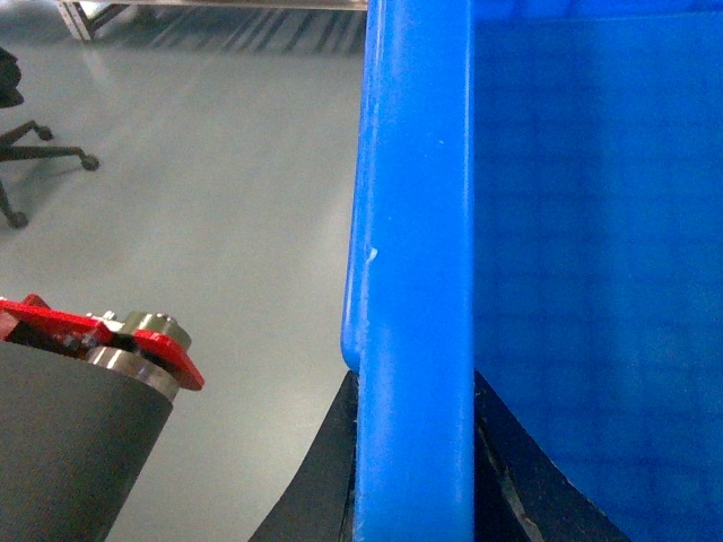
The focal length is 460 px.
Where along the depth axis is the point at x=424, y=436, counting from the camera, in centimeters? 6.1cm
Is the point at x=484, y=393 nearer to the point the photo was taken from than the point at x=464, y=477? True or false? false
Which one is less deep in the scene, the point at x=463, y=341 or the point at x=526, y=216? the point at x=463, y=341
the depth at the point at x=79, y=428, in centimeters? 35.6cm
Depth reading at the point at x=419, y=394, in centimeters? 6.2cm
Work out how far the point at x=419, y=394 is from the point at x=424, y=436. Answer in centimeters. 0.6cm
